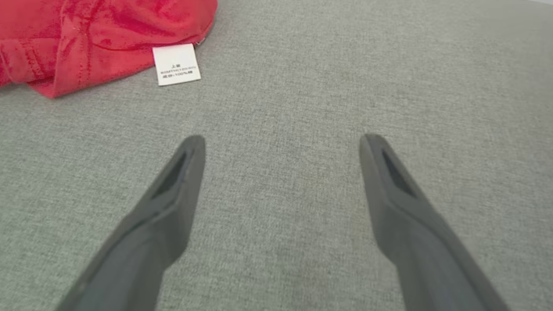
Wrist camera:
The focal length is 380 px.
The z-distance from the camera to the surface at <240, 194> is 18.9 cm.
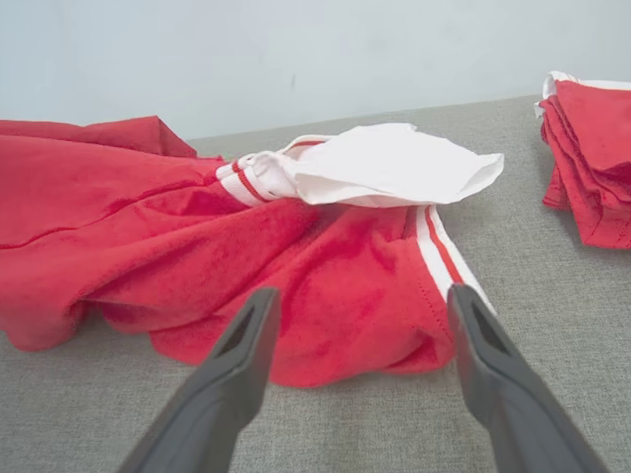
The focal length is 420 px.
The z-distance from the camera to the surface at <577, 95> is 26.8 cm.
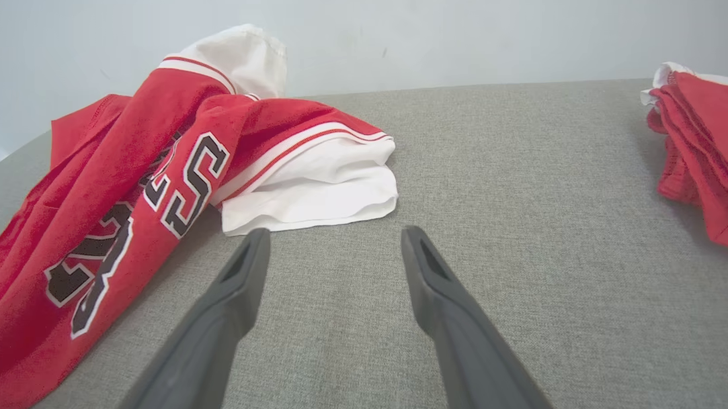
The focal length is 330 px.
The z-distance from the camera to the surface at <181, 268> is 22.2 cm.
